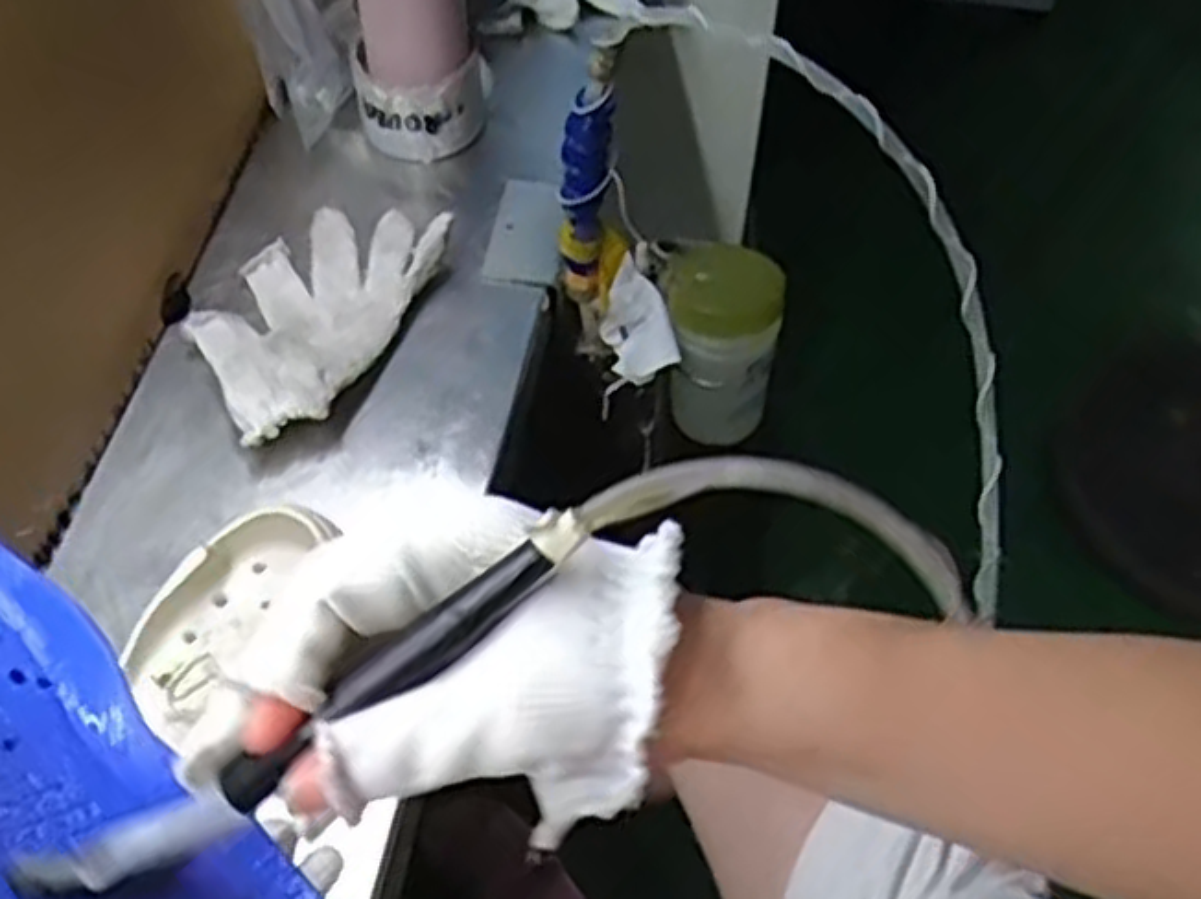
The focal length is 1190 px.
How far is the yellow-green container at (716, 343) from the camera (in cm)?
81.6
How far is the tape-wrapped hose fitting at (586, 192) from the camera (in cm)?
64.9
